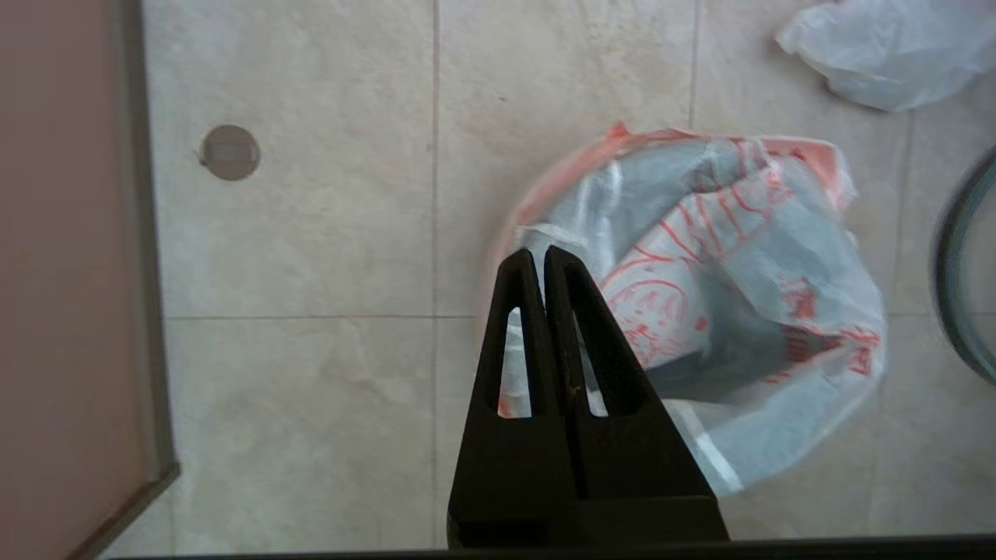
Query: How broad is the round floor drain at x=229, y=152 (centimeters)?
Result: 6.3
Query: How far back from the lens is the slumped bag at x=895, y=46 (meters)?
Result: 0.552
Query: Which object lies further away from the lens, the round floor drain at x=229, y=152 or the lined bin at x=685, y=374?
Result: round floor drain
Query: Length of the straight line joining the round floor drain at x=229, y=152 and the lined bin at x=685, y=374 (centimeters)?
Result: 52.3
